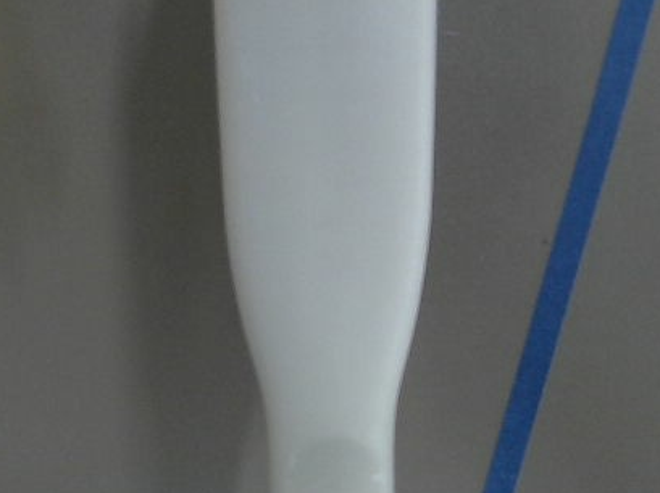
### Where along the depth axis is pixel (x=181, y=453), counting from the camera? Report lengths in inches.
Somewhere near 9.3 inches.

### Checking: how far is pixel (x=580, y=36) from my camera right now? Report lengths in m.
It's roughly 0.230 meters from the lens.

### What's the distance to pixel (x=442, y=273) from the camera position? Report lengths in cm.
Approximately 23.6 centimeters.

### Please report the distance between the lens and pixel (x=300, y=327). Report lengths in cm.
I'd say 12.2 centimeters.

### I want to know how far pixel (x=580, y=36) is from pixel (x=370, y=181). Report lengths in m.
They're about 0.137 meters apart.

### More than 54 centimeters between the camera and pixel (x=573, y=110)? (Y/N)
N

